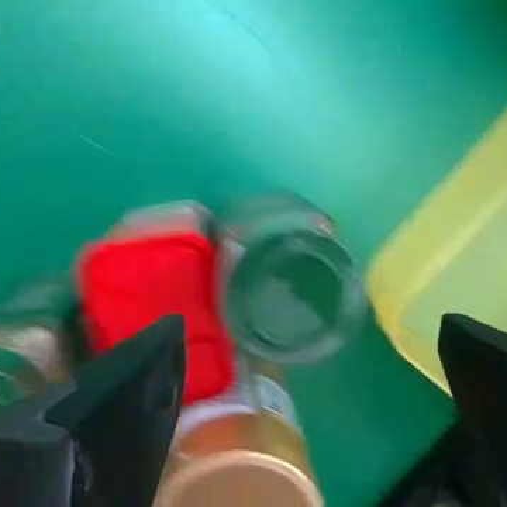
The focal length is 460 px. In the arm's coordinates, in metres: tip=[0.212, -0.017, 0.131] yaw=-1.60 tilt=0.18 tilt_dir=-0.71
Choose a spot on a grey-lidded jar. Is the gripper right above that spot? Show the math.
Grey-lidded jar: at (293, 288)
Spot straight below the gripper: (295, 287)
Error right in the picture ≈ 0.000 m
Error up in the picture ≈ 0.000 m
Picture right, in the arm's axes = (cos(yaw), sin(yaw)) = (cos(-1.60), sin(-1.60)) = (-0.029, -1.000)
Picture up, in the arm's axes = (-sin(yaw), cos(yaw)) = (1.000, -0.029)
Move = error right × picture right + error up × picture up = 0.000 × (-0.029, -1.000) + 0.000 × (1.000, -0.029) = (0.000, 0.000) m
Target = tip + move = (0.212, -0.017) + (0.000, 0.000) = (0.212, -0.017) m
Length of the move = √(0.000² + 0.000²) = 0.000 m
Lined up (within 0.02 m)? 0.000 < 0.02, so yes
